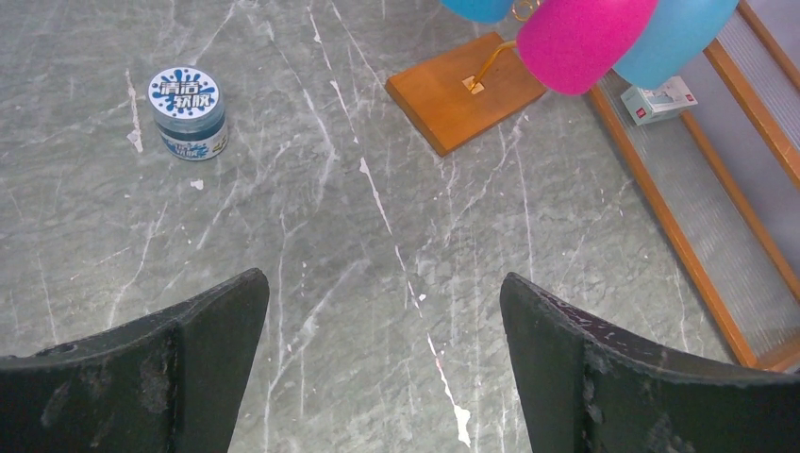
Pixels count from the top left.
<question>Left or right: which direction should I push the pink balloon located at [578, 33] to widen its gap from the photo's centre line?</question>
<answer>Right.</answer>
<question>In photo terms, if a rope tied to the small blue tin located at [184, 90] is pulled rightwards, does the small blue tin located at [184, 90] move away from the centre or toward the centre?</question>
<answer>Toward the centre.</answer>
